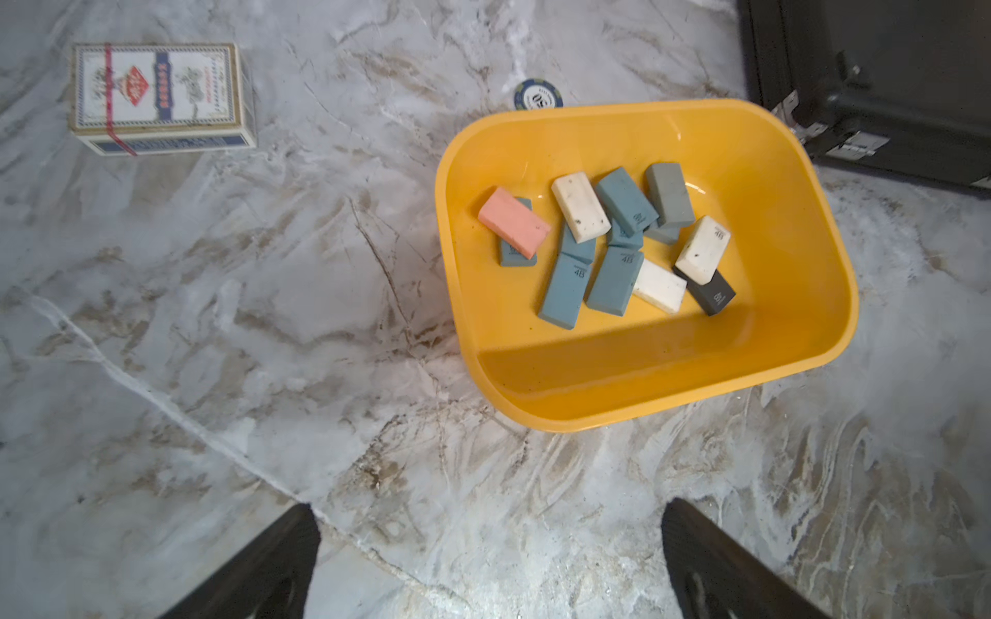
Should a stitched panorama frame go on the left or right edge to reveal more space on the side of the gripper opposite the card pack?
Right

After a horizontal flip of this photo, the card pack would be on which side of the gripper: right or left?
Right

